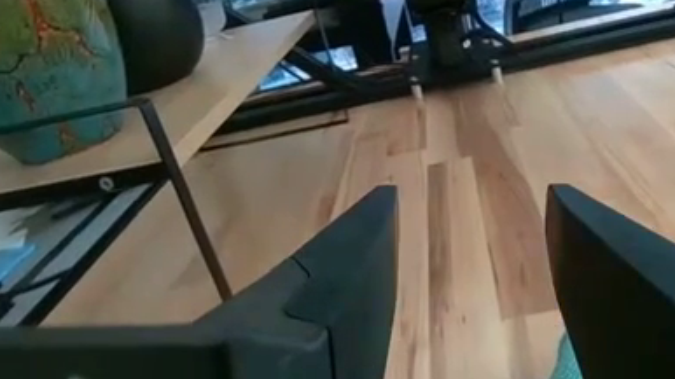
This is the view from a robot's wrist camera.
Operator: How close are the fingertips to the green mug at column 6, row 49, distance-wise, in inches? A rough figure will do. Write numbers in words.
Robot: twelve inches
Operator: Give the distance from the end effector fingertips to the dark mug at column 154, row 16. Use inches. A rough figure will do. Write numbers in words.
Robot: sixteen inches
